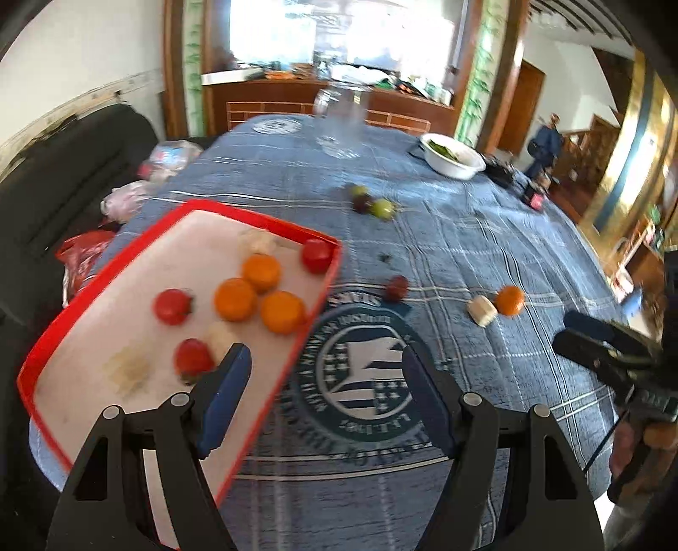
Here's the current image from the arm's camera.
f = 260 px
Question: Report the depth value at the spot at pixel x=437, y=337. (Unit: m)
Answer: 0.222 meters

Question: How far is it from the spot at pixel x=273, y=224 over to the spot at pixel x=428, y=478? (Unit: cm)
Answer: 27.6 centimeters

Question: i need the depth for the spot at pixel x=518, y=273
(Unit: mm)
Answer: 296 millimeters

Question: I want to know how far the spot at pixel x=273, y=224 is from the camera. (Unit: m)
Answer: 0.272 meters

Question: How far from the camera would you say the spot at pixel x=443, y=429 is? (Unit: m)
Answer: 0.065 meters

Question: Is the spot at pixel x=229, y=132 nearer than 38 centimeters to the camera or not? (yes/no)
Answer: No

